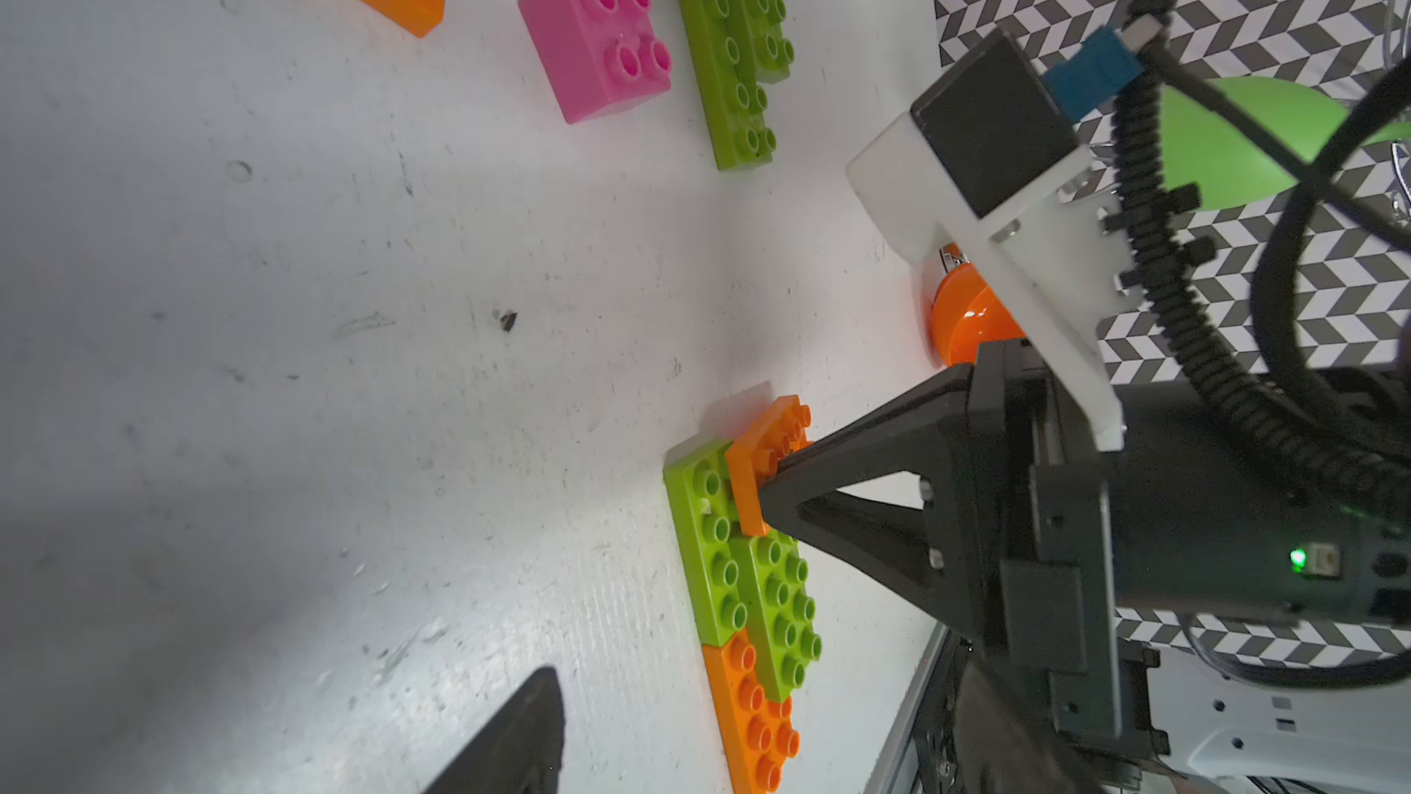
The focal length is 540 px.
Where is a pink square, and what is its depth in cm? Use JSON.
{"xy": [604, 54], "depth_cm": 15.5}
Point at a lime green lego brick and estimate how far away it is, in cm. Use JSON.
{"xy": [734, 98], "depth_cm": 22.0}
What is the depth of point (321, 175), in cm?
11.2
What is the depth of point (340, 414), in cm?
11.2
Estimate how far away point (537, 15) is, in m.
0.153
